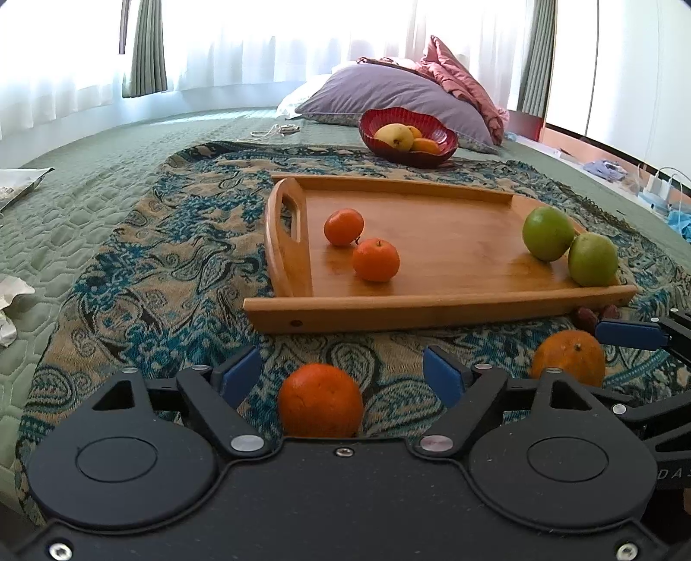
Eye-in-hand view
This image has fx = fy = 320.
distance from the wooden tray at pixel (435, 304) to the orange at pixel (321, 400): 10 cm
camera-to-orange at pixel (321, 400) distance: 13 cm
the patterned throw at pixel (143, 276) farther than the wooden tray at pixel (435, 304) by: 4 cm
proximity winner the point at (562, 334) vs the point at (466, 259): The point at (562, 334)
distance from camera to the point at (525, 374): 18 cm
the point at (177, 394) vs the point at (114, 52) closest: The point at (177, 394)
